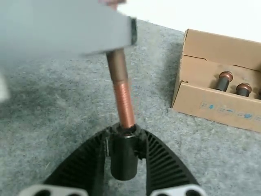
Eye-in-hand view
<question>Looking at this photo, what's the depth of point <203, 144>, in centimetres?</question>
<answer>22.3 centimetres</answer>
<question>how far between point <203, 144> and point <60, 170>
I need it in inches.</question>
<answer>7.2 inches</answer>
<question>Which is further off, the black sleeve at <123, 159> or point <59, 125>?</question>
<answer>point <59, 125></answer>
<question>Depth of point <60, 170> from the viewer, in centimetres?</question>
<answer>8.4 centimetres</answer>
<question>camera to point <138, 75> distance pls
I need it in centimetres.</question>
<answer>30.0 centimetres</answer>
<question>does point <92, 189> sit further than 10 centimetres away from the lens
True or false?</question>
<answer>false</answer>
